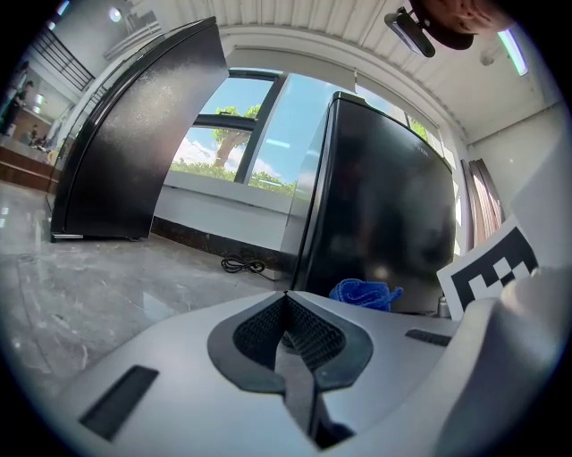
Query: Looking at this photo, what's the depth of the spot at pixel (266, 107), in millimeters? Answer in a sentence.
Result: The spot at pixel (266, 107) has a depth from the camera of 991 mm.
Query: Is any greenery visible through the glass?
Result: Yes, green foliage is visible outside.
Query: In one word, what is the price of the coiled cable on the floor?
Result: Unknown
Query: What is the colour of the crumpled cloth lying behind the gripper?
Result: The crumpled cloth is blue.
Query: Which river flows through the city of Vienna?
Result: The Danube
